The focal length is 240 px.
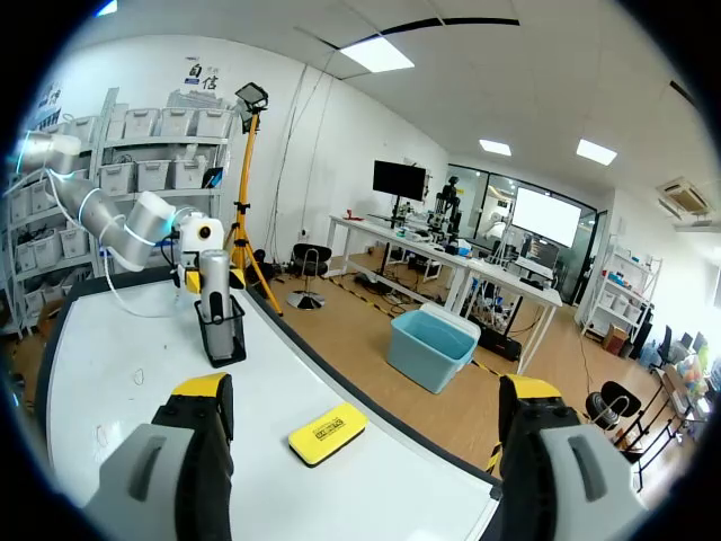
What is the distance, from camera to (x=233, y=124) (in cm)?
140.3

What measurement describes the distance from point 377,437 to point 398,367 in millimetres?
1327

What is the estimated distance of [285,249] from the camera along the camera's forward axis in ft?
9.45

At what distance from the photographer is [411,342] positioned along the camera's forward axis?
1413 mm

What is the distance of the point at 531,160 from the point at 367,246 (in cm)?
382.0

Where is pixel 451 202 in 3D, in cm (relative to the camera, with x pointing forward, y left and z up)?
(350.8, -136.1, 117.8)

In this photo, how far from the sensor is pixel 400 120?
3.58 metres

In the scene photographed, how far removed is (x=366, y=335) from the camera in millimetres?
1887

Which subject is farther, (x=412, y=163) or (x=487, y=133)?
(x=412, y=163)

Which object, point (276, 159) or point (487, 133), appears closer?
point (276, 159)

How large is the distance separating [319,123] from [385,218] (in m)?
1.51

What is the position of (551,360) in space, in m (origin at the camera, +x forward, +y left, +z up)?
(1.834, -1.968, -0.894)

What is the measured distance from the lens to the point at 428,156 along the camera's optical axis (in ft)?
15.11

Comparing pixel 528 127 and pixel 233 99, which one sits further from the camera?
pixel 528 127

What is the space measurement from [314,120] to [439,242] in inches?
84.25

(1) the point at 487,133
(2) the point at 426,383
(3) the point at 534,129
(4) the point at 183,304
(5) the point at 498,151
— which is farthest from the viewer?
(5) the point at 498,151

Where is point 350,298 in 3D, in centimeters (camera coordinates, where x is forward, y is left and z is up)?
(243.8, 15.7, -22.8)

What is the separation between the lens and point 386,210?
164.60 inches

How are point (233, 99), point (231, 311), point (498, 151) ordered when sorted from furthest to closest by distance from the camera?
1. point (498, 151)
2. point (233, 99)
3. point (231, 311)

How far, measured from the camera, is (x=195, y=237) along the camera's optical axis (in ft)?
1.09

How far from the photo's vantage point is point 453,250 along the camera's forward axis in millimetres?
1851

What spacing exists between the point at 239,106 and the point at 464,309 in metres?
3.03

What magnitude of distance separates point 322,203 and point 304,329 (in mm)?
1909
